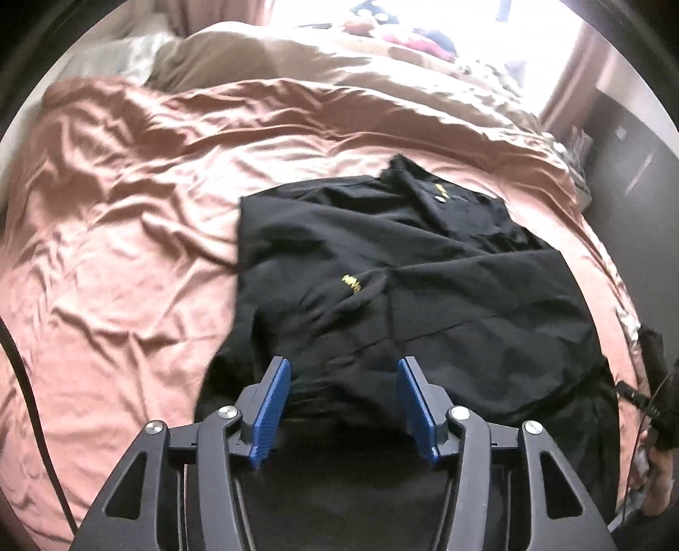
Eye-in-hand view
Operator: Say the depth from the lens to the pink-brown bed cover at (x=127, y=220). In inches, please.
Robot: Depth: 10.5 in.
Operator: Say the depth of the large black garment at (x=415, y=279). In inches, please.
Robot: Depth: 10.4 in.
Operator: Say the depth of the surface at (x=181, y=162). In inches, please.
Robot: Depth: 13.4 in.
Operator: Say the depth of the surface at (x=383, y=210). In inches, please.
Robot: Depth: 12.8 in.
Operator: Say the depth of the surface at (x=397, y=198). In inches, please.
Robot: Depth: 13.3 in.
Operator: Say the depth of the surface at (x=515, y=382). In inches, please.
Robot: Depth: 8.5 in.
